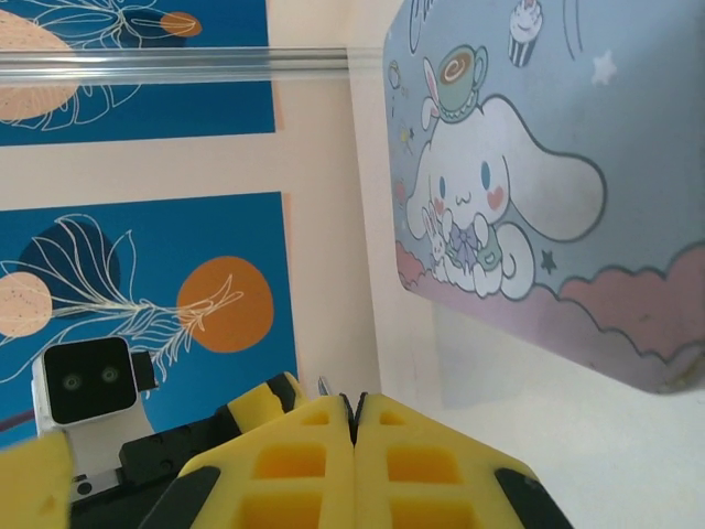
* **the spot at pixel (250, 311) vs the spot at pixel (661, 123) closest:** the spot at pixel (661, 123)
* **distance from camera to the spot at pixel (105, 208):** 722 mm
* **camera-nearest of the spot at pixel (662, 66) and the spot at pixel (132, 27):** the spot at pixel (662, 66)
